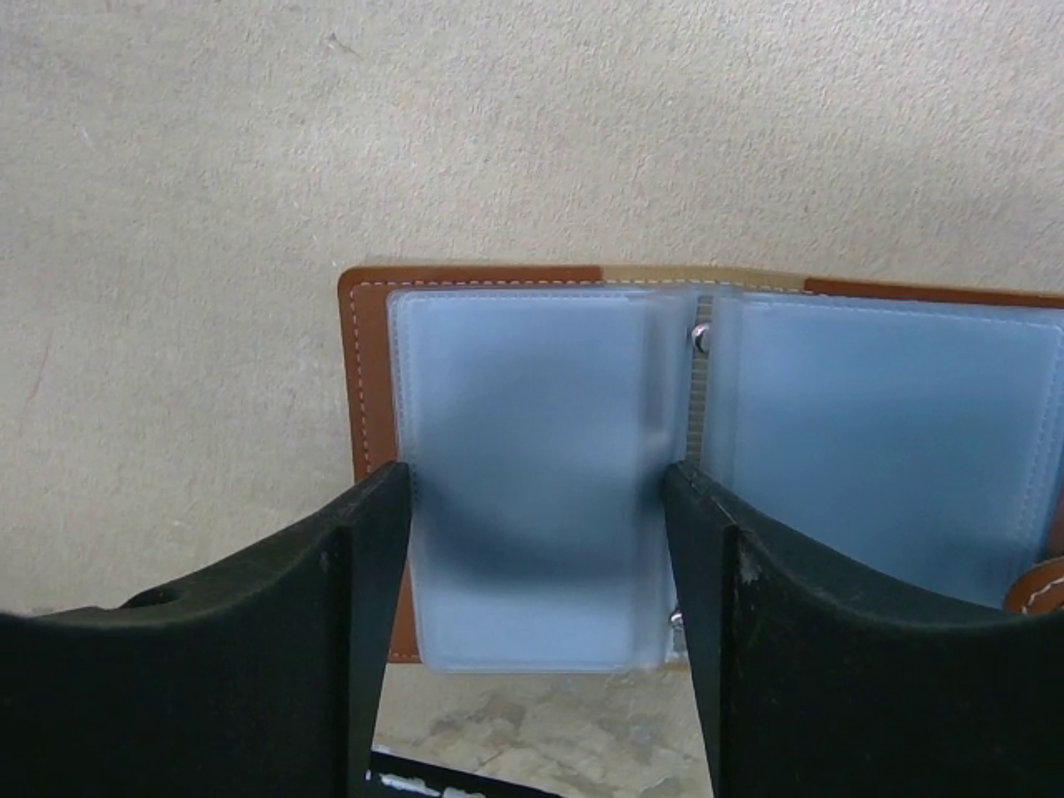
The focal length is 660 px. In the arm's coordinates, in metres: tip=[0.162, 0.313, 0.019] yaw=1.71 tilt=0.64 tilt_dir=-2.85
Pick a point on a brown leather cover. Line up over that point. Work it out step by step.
Brown leather cover: at (368, 286)
Going straight down, the gripper lands at: (538, 477)
Error right in the picture ~ -0.038 m
Error up in the picture ~ 0.043 m
Picture right, in the arm's axes = (cos(yaw), sin(yaw)) = (cos(1.71), sin(1.71)) = (-0.139, 0.990)
Picture up, in the arm's axes = (-sin(yaw), cos(yaw)) = (-0.990, -0.139)
Move = error right * picture right + error up * picture up = -0.038 * (-0.139, 0.990) + 0.043 * (-0.990, -0.139) = (-0.037, -0.044) m
New position = tip + move = (0.162, 0.313) + (-0.037, -0.044) = (0.125, 0.269) m
Length of the move = sqrt((-0.037)**2 + (-0.044)**2) = 0.057 m
Already lined up (within 0.02 m)? 0.057 >= 0.02, so no
